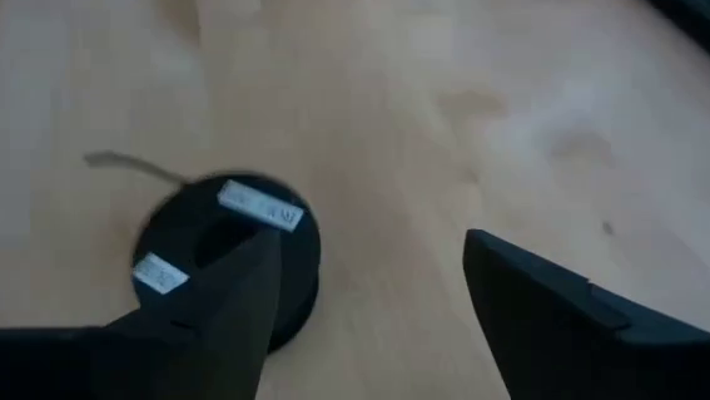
Question: What's the forward offset of the small round black spool from the fingertips along the tool axis? Tell me briefly.
Answer: About 4.1 cm.

Question: I need to center on the small round black spool. Shift left or right? Tell me briefly.
Answer: Hmm, left.

